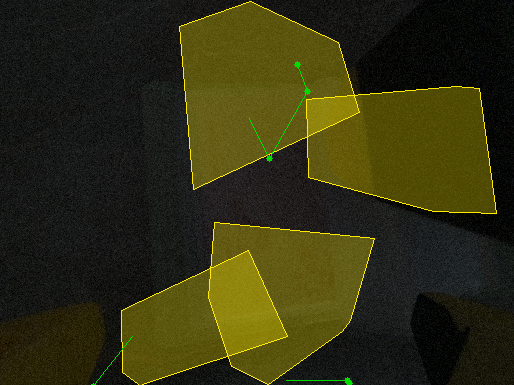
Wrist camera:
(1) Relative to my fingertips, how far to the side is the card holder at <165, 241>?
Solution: left by 0.036 m
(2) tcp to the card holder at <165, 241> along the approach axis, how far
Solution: 0.032 m
